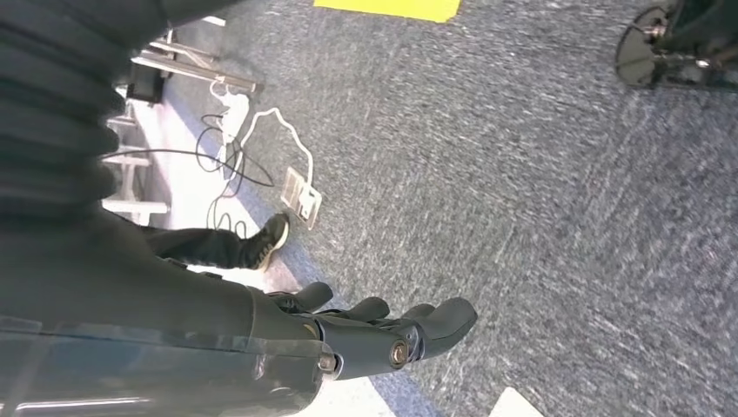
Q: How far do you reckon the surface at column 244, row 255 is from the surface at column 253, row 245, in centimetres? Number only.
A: 6.3
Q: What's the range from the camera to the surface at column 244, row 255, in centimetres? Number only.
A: 146.5
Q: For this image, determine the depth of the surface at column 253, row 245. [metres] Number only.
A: 1.447
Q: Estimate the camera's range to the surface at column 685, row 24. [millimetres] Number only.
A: 370
